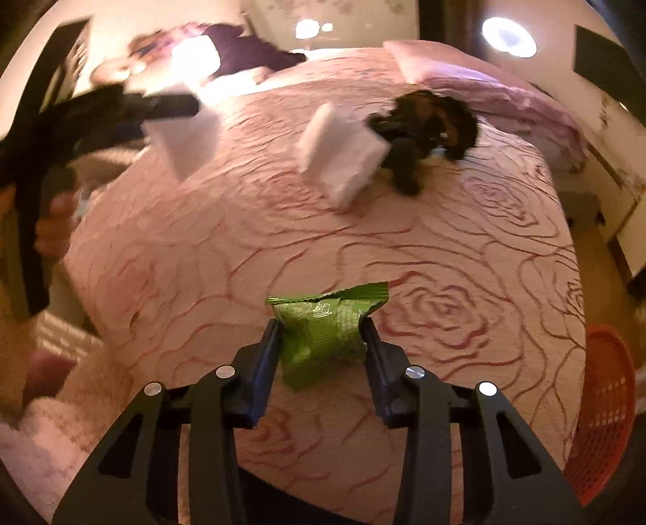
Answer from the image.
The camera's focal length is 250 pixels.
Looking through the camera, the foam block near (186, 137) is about 13.9 cm away.
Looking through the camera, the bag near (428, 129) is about 20.1 cm away.
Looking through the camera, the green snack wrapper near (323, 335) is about 9.9 cm away.
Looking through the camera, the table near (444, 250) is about 15.4 cm away.
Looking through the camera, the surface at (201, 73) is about 68.1 cm away.
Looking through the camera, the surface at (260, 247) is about 17.3 cm away.
